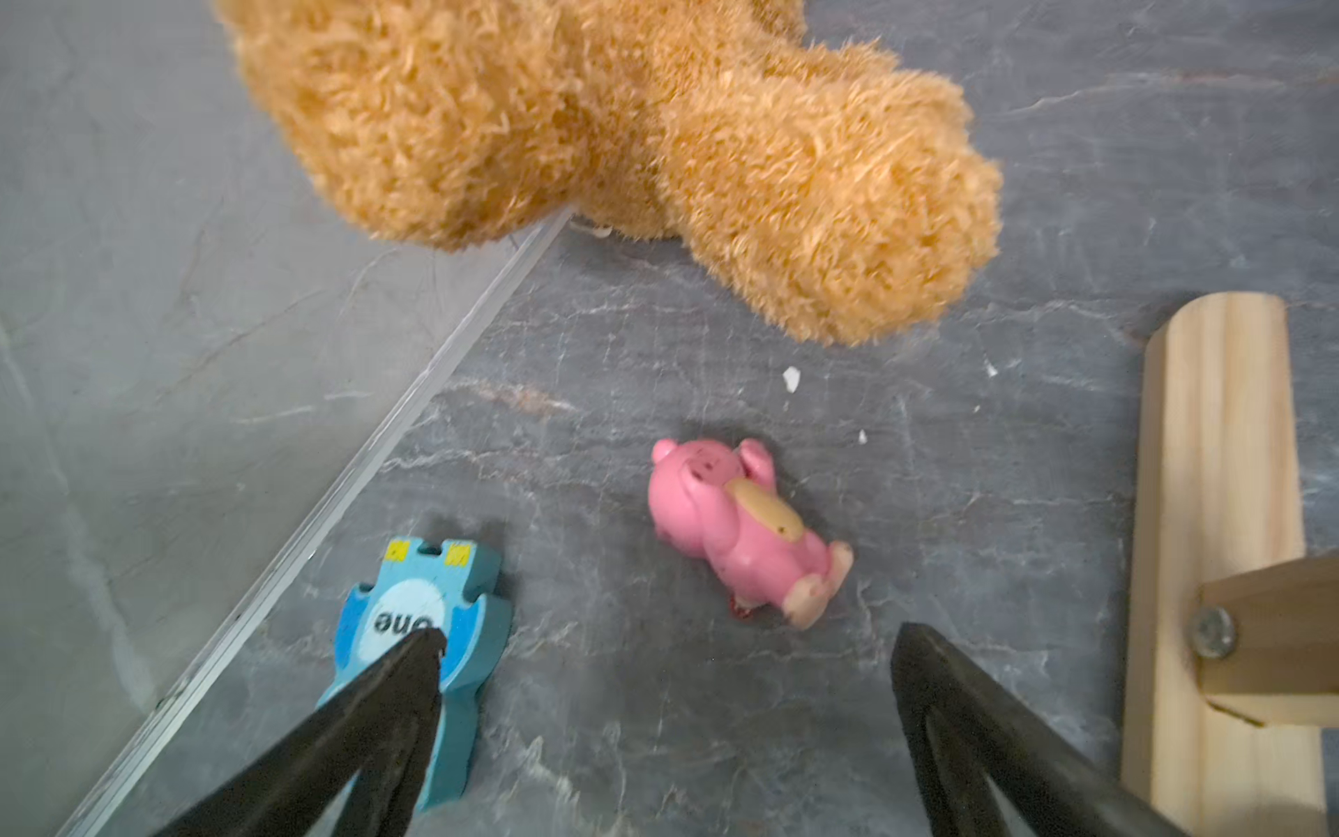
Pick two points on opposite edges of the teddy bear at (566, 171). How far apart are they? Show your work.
Actual size ≈ 16.4 cm
Edges: (307, 171), (999, 171)
Apparent size = 999 - 307 = 692 px
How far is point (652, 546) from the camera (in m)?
0.17
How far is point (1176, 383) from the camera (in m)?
0.14
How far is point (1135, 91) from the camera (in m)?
0.22
